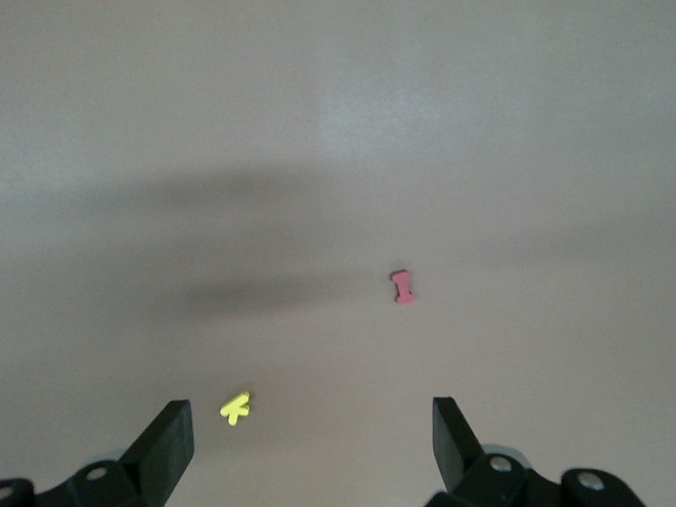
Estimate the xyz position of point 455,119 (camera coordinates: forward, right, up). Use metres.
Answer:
(0.366, 0.104, 0.122)

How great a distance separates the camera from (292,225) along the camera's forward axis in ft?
1.245

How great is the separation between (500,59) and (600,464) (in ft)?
1.520

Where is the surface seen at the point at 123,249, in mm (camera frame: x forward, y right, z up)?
(374, -200, 5)

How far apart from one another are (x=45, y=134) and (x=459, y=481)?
404mm

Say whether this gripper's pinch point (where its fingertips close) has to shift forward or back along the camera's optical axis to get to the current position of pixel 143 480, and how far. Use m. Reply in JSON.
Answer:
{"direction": "back", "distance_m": 0.051}

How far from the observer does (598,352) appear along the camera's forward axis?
43.6 cm

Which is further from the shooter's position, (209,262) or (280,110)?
(209,262)

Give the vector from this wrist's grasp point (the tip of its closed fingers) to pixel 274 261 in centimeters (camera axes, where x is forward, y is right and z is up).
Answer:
(22.3, -5.2, 5.4)

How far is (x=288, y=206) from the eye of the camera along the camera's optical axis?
37.5 cm

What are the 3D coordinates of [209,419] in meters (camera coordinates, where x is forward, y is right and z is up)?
(0.424, -0.136, -0.172)

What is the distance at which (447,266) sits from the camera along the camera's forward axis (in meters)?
0.400

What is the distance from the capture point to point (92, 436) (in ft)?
1.377

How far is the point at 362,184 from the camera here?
375 millimetres

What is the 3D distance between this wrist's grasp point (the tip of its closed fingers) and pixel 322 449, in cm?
31.7

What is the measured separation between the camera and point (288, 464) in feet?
1.458

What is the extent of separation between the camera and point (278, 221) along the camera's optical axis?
0.378 meters

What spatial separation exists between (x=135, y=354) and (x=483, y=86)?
1.357ft

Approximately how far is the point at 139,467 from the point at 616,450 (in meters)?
0.546

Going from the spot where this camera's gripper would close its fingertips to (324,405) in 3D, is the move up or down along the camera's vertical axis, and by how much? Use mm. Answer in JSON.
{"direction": "down", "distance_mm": 98}

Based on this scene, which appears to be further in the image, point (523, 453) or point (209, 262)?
point (523, 453)

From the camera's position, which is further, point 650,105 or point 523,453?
point 523,453

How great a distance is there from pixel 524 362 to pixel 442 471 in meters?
0.340

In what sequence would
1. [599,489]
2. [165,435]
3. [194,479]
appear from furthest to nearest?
[194,479]
[165,435]
[599,489]

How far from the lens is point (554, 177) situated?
1.265ft

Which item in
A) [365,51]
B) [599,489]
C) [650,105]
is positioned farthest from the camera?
[650,105]

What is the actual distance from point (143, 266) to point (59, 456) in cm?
23.2
